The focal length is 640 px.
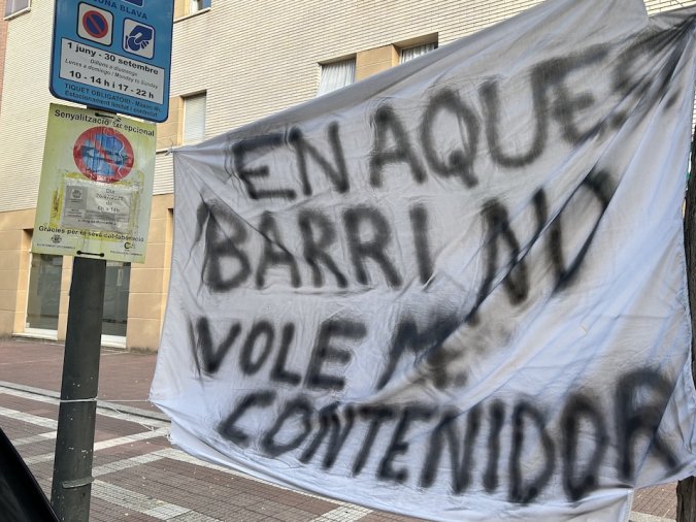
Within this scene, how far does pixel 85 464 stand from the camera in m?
2.94

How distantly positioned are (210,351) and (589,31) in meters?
2.18

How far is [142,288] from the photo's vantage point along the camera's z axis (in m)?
15.9

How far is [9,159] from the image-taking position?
789 inches

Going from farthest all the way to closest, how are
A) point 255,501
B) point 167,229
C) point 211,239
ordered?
1. point 167,229
2. point 255,501
3. point 211,239

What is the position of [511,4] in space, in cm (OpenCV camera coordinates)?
(267, -417, 1046)

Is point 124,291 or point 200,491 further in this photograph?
point 124,291

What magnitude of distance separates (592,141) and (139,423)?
23.1 ft

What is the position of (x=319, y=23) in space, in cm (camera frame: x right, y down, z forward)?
(-59, -487, 1321)

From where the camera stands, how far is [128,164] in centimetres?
314

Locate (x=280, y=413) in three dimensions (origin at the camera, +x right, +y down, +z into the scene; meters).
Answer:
(-0.29, 0.65, 2.77)

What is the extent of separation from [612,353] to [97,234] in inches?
89.9

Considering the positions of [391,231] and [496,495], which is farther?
[391,231]

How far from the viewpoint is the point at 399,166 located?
2.63 metres

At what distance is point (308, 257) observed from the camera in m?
2.90

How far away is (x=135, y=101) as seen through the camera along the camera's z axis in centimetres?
317

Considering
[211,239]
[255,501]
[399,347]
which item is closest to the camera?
[399,347]

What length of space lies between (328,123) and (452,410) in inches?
53.5

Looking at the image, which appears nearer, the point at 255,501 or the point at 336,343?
the point at 336,343

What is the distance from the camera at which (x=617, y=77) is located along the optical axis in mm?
2198

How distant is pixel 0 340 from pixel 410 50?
15139mm

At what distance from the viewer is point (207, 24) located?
15441 mm

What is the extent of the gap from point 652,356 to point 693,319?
185 mm
